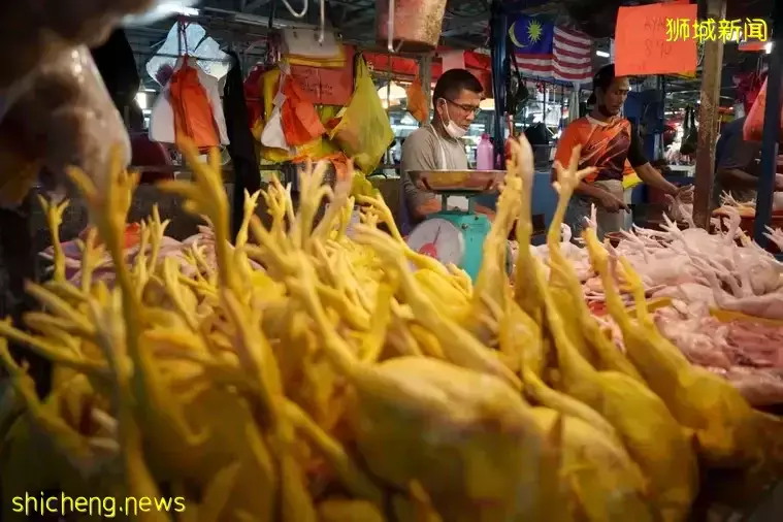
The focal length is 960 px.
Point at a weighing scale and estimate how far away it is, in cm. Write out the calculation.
Location: (455, 223)
Endpoints: (453, 263), (458, 170)
Apparent size = sqrt((458 - 453)**2 + (263 - 170)**2) = 93 px
Actual size ~ 29.7 cm
Depth = focal length * actual size / apparent size = 960 * 29.7 / 93 = 306.6 cm
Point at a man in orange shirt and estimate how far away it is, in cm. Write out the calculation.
Location: (606, 157)
Endpoints: (601, 235), (610, 64)
Apparent size = sqrt((610 - 601)**2 + (235 - 64)**2) = 171 px
Actual size ~ 84.1 cm
Depth = focal length * actual size / apparent size = 960 * 84.1 / 171 = 472.1 cm
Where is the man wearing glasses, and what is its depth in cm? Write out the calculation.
Location: (439, 141)
Endpoints: (411, 224), (464, 69)
Apparent size = sqrt((464 - 411)**2 + (224 - 69)**2) = 164 px
Actual size ~ 74.3 cm
Depth = focal length * actual size / apparent size = 960 * 74.3 / 164 = 434.9 cm
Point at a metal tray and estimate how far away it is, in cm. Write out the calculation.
Location: (457, 180)
Endpoints: (411, 178), (501, 181)
Apparent size = sqrt((501 - 411)**2 + (181 - 178)**2) = 90 px
Actual size ~ 28.9 cm
Depth = focal length * actual size / apparent size = 960 * 28.9 / 90 = 308.3 cm
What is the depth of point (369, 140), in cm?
590.9
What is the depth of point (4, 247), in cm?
214.1
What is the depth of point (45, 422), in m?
2.085
